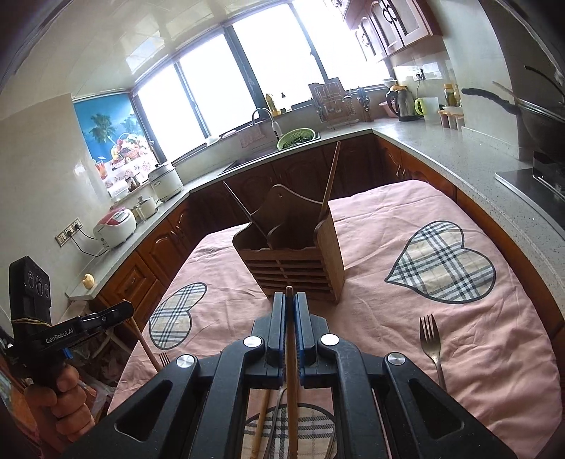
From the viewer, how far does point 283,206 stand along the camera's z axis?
0.321 meters

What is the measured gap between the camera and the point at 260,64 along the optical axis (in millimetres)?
1525

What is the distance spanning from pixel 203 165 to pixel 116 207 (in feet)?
3.274

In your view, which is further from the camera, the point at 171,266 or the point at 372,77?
the point at 372,77

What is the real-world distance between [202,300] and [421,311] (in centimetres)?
41.3

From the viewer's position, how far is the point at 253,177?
1.538 meters

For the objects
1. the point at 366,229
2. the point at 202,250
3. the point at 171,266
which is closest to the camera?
the point at 366,229

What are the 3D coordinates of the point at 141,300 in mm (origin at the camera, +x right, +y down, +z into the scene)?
(-799, 323, 964)

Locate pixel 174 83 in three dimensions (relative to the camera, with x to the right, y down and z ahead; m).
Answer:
(-1.173, -1.648, 1.578)

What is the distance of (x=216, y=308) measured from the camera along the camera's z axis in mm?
398

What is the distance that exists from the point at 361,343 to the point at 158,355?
0.375 m

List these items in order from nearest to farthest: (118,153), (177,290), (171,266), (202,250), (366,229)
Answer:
(366,229) → (177,290) → (202,250) → (171,266) → (118,153)

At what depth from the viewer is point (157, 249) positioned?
1156 millimetres

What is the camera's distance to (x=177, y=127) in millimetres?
1889

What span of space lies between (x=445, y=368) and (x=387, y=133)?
1049 millimetres

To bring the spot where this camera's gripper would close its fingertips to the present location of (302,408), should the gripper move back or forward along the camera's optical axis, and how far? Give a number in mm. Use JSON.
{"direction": "forward", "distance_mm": 73}

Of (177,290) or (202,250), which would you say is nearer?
(177,290)

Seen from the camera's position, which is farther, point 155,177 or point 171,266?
point 155,177

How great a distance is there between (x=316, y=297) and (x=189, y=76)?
7.817 ft

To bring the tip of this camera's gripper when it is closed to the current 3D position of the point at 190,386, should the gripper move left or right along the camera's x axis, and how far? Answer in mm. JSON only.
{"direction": "left", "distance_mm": 32}

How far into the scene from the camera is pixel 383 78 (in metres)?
1.533

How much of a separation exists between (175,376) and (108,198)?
1.900 meters

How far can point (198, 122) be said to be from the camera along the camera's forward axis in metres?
1.856

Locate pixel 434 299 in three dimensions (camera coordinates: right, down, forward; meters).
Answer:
(0.206, 0.081, 0.246)

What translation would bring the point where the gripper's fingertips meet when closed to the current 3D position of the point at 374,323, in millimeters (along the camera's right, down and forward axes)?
(117, 75, 134)

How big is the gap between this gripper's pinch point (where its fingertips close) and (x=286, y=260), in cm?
17.1

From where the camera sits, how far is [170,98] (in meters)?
1.677
